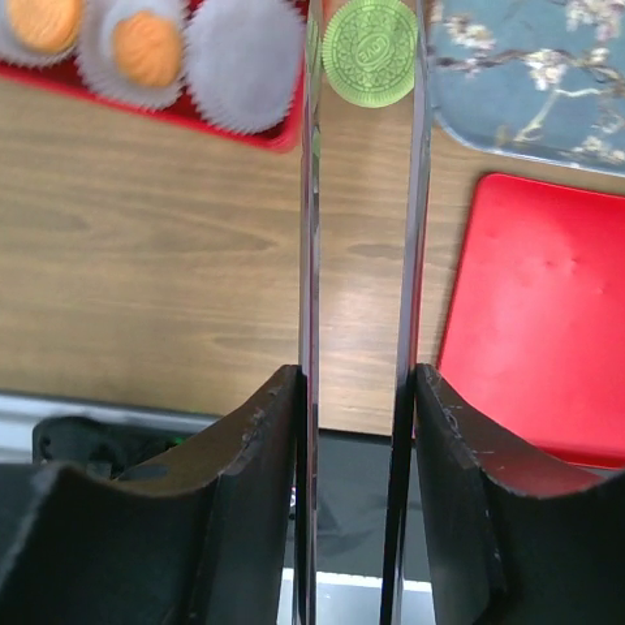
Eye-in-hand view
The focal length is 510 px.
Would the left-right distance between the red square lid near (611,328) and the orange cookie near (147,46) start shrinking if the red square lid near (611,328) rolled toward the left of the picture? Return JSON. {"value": "yes"}
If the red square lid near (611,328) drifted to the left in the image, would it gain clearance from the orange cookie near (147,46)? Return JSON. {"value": "no"}
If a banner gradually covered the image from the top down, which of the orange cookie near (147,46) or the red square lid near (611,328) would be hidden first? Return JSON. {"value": "the orange cookie"}
